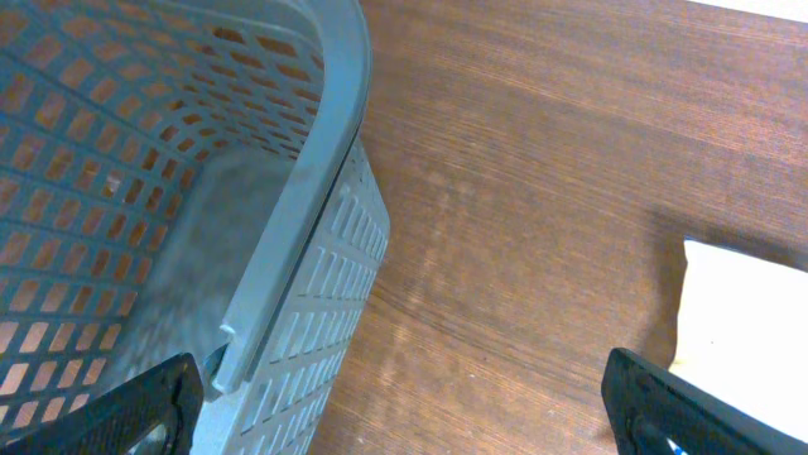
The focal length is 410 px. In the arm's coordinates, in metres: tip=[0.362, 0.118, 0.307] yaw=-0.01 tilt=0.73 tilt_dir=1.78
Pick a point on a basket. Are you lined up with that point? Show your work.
Basket: at (195, 221)
Spot straight below the gripper: (466, 343)
Offset right in the image ≈ -0.283 m
Offset up in the image ≈ 0.123 m
Image right, in the arm's axes = (cos(yaw), sin(yaw)) = (cos(-0.01), sin(-0.01)) = (1.000, -0.010)
Image up, in the arm's axes = (-sin(yaw), cos(yaw)) = (0.010, 1.000)
Move = offset right × image right + offset up × image up = -0.283 × (1.000, -0.010) + 0.123 × (0.010, 1.000) = (-0.282, 0.126) m
New position = tip + move = (0.362, 0.118) + (-0.282, 0.126) = (0.080, 0.244) m
Length of the move = √((-0.282)² + 0.126²) = 0.309 m
Lined up (within 0.02 m)? 0.309 ≥ 0.02, so no
